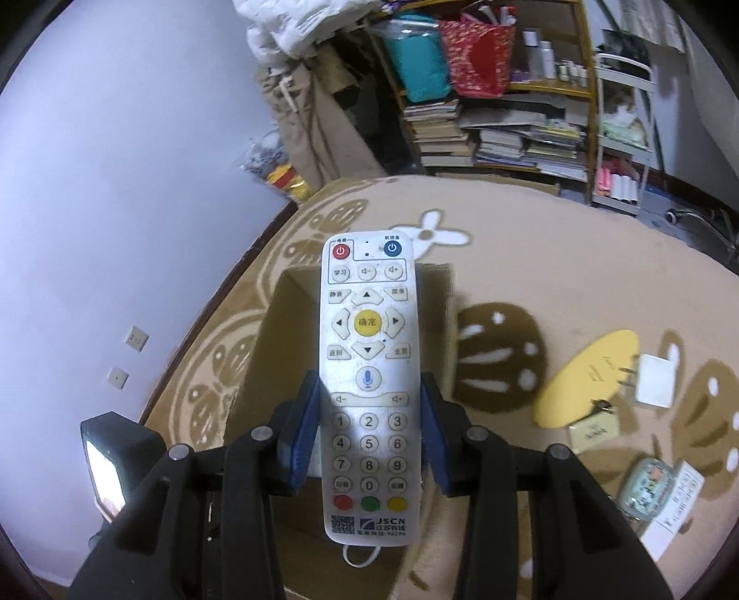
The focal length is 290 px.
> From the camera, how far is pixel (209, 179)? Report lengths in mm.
940 millimeters.
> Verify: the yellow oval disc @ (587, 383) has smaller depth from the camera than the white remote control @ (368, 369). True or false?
False.
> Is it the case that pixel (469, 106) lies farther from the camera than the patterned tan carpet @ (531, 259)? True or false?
True.
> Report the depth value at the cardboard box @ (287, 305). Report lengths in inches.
9.6 inches.
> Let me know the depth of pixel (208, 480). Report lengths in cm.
6.2 centimeters.
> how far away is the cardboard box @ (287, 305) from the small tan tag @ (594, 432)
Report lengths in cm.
29.9 centimeters.
